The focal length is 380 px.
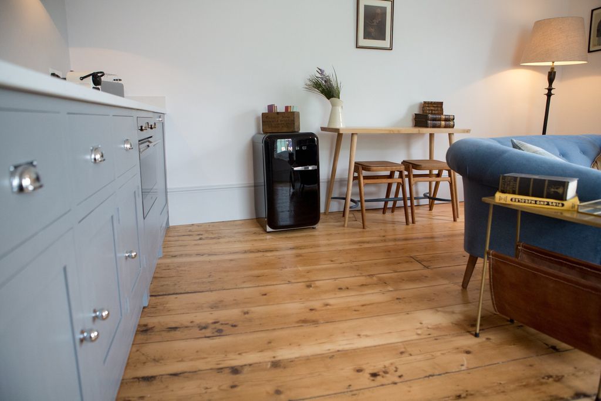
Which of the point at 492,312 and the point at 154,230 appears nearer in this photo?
the point at 492,312

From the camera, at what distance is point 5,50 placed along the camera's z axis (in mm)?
1819

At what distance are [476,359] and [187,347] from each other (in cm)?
108

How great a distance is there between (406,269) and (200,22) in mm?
2392

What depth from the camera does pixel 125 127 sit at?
58.1 inches

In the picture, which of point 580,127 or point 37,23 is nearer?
point 37,23

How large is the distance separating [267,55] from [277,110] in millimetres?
484

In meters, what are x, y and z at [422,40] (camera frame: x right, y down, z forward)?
(1.15, -1.49, 3.60)

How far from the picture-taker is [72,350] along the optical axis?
0.78 meters

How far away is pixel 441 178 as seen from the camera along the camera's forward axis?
3244mm

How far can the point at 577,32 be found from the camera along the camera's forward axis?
11.1 ft

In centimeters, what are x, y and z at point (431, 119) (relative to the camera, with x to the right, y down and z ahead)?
(114, -71, 335)

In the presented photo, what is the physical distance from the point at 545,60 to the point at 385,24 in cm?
149

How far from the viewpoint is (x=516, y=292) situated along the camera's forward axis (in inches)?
56.0

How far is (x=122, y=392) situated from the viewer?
1218 mm

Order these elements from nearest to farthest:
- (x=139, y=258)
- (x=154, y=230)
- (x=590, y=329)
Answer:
(x=590, y=329) < (x=139, y=258) < (x=154, y=230)

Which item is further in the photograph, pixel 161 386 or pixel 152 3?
pixel 152 3

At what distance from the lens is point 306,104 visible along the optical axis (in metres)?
3.36

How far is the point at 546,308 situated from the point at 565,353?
269mm

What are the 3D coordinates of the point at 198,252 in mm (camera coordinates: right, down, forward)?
(-673, 343, 2527)

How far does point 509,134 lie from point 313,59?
2.27 metres

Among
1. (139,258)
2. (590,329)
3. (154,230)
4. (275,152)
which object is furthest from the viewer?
(275,152)

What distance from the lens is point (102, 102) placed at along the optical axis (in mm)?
1102
